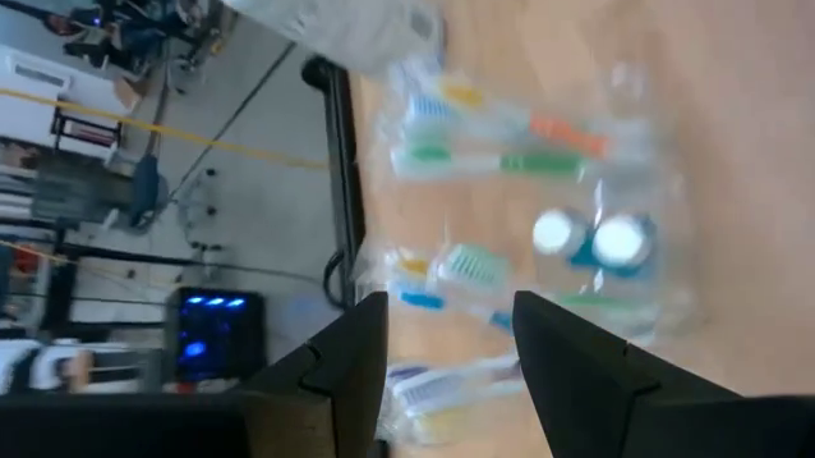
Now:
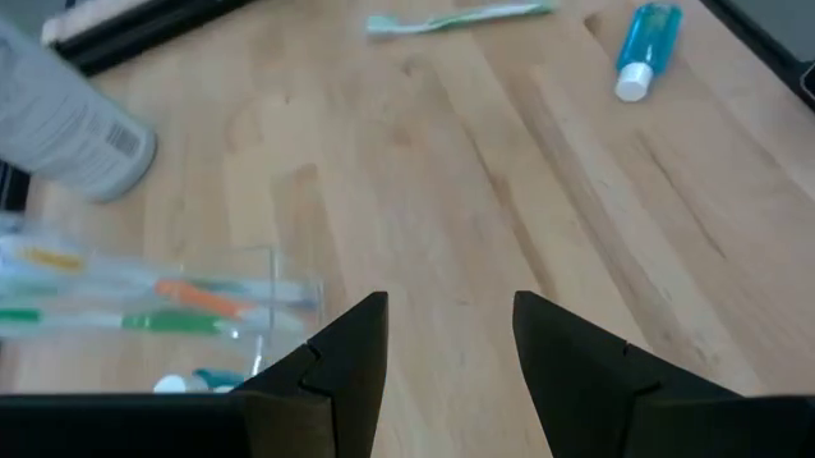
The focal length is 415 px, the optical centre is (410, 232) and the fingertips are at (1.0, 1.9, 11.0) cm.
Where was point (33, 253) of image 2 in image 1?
[448, 89]
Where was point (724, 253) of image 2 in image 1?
out of view
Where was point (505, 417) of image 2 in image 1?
out of view
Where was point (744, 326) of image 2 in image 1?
out of view
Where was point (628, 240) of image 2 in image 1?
out of view
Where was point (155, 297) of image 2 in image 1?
[530, 134]
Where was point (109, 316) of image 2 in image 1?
[490, 156]
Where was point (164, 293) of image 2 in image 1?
[538, 129]
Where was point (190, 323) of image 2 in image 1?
[557, 163]
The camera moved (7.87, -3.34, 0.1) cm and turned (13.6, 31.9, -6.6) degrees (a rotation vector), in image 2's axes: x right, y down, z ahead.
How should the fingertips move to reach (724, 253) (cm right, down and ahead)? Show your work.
Same point in image 1: out of view, so can't triangulate
Depth ~ 27.0 cm
Right of the camera ~ 20.7 cm
Down from the camera ~ 1.4 cm
From the fingertips = (right, down, depth) - fingertips = (20.7, 1.4, 27.0) - (1.0, 1.9, 11.0) = (19.7, -0.5, 16.0) cm
If I closed now, would that point be between the fingertips? no
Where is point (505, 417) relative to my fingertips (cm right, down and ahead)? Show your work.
Same point in image 1: out of view, so can't triangulate
Depth ~ 26.5 cm
Right of the camera = (x - centre x) * depth / focal length = (505 - 410) * 26.5 / 415 = 6.1 cm
Down from the camera = (y - centre y) * depth / focal length = (417 - 232) * 26.5 / 415 = 11.8 cm
From the fingertips = (right, down, depth) - fingertips = (6.1, 11.8, 26.5) - (1.0, 1.9, 11.0) = (5.1, 9.9, 15.5) cm
If I closed now, would that point be between the fingertips? no
